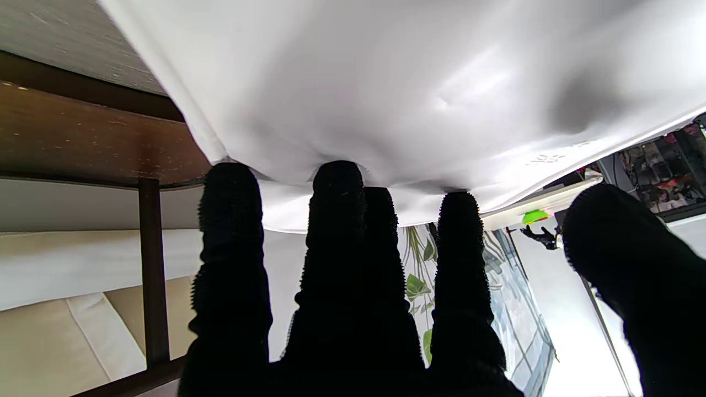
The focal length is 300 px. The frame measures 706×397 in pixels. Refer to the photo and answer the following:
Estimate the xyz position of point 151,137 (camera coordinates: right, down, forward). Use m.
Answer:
(-0.132, -0.037, 0.190)

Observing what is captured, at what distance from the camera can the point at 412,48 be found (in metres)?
0.082

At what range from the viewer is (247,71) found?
0.265 ft

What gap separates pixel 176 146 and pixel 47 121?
0.064 m

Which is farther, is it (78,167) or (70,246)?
(70,246)

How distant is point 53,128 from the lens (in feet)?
0.528

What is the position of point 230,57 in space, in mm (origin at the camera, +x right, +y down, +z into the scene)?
(-34, -36, 78)

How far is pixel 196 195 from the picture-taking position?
325 mm

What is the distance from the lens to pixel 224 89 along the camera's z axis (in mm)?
85

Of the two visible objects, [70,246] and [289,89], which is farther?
[70,246]

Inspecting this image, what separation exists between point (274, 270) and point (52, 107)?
0.451 metres

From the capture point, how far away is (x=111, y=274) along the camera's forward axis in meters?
0.364

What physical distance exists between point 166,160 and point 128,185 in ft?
0.195

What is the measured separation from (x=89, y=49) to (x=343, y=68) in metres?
0.130

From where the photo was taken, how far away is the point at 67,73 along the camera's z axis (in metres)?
0.140

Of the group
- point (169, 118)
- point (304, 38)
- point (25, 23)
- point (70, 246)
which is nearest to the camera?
point (304, 38)

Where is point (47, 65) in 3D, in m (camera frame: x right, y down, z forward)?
(-0.142, -0.059, 0.134)

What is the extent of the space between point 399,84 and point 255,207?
2.36 inches

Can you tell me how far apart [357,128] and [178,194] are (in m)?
0.276

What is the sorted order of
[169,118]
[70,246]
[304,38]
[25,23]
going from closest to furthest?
[304,38]
[25,23]
[169,118]
[70,246]

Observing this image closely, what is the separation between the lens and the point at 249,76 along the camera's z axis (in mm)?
82

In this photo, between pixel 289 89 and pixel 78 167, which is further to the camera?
pixel 78 167

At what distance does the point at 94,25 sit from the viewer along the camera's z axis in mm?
122
